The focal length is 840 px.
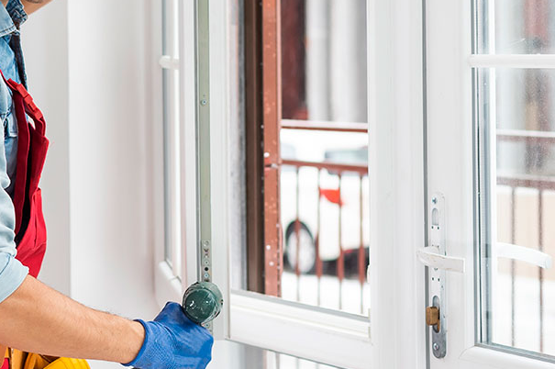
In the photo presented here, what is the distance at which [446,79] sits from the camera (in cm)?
142

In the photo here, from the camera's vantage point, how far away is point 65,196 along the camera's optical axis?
6.50 feet

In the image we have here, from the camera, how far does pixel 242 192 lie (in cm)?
208

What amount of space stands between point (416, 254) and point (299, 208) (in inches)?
140

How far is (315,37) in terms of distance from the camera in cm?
733

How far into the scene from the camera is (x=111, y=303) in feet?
6.76

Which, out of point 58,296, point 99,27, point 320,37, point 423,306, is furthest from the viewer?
point 320,37

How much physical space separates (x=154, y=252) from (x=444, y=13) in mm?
1033

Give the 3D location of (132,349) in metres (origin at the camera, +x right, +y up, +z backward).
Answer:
(-0.23, -0.25, -1.31)

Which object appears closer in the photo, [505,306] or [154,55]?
[505,306]

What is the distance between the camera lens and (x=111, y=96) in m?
2.01

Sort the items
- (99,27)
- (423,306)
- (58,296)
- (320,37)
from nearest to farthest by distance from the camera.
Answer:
1. (58,296)
2. (423,306)
3. (99,27)
4. (320,37)

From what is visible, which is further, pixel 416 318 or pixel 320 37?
pixel 320 37

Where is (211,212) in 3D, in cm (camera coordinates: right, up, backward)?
(-11, -5, -145)

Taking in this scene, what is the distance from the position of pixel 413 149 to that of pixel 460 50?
19cm

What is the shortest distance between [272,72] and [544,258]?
914mm

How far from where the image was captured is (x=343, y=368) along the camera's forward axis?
1.63 metres

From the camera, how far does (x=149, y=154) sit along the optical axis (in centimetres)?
209

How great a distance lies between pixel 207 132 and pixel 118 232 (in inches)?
27.4

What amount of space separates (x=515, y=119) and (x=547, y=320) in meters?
0.32

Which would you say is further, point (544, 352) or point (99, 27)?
point (99, 27)

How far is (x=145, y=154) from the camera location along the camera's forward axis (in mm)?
2095

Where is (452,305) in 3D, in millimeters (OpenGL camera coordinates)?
(293, -201, -1446)
